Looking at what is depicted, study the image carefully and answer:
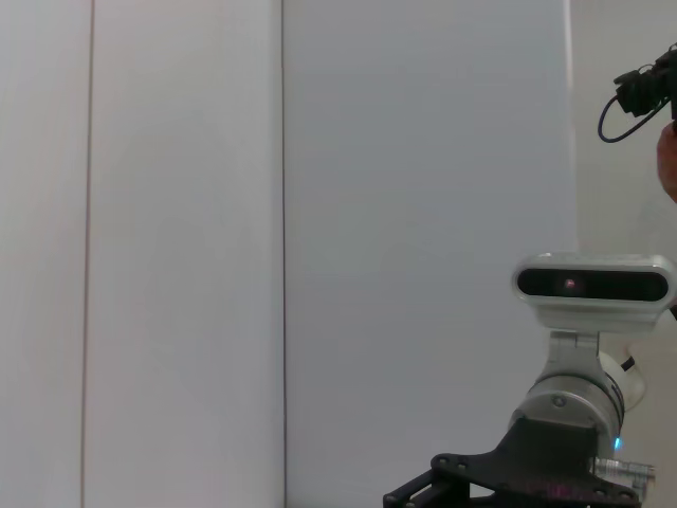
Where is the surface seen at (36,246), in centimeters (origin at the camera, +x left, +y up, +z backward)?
(22.4, 0.8, -49.5)

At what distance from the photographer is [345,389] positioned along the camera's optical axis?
0.837 m

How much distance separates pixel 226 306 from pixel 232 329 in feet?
0.094

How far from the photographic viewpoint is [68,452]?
51.2 centimetres

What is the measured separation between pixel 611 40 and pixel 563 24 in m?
0.861

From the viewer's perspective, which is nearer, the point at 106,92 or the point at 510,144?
the point at 106,92

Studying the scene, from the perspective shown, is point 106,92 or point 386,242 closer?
point 106,92

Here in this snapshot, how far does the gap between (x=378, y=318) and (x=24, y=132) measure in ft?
1.553

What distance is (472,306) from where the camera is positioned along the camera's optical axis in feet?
2.574

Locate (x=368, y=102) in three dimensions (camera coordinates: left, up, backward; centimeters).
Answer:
(-4.8, 20.1, -83.5)

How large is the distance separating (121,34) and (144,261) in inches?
8.31

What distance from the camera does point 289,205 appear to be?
0.865 metres

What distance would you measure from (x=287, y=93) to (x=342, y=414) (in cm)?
43.4

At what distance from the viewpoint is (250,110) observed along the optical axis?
79.7 cm

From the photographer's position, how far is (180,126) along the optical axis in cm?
67.0

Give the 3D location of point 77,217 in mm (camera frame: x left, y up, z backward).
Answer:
(209, 33, -535)

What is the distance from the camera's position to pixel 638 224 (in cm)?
142.7

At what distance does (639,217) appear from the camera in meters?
1.426

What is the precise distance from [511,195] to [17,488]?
58.8cm

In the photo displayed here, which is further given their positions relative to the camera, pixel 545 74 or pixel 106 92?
pixel 545 74

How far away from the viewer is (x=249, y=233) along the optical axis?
78.1cm
